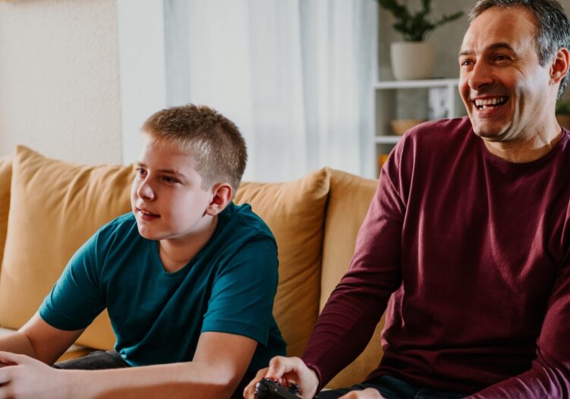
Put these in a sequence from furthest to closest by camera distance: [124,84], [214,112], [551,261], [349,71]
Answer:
[349,71] > [124,84] > [214,112] > [551,261]

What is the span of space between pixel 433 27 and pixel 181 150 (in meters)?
3.14

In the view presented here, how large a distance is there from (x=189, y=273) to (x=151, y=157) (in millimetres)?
233

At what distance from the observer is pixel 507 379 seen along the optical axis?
3.94 ft

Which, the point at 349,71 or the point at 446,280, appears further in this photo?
the point at 349,71

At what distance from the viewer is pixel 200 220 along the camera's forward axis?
143cm

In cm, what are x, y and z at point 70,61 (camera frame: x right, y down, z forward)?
(-77, -50, 266)

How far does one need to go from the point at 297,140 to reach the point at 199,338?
7.22 feet

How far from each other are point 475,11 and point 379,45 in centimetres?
360

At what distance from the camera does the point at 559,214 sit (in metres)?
1.24

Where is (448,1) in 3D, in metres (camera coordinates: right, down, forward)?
(1.02, -1.24, 4.63)

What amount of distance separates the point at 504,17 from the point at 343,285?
570mm

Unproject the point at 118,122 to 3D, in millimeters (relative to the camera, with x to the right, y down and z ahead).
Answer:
(-584, -271, 2609)

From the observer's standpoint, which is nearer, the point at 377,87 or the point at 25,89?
the point at 25,89

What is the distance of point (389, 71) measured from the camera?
16.1 ft

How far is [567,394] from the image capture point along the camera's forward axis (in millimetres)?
1182

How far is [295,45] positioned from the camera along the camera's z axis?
3.39 meters

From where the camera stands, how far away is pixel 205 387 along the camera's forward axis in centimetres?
126

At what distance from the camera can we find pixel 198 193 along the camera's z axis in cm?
141

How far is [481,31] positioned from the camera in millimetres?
1309

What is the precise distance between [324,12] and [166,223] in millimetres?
2522

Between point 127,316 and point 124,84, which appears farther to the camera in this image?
point 124,84

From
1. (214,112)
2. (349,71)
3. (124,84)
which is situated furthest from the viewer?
(349,71)
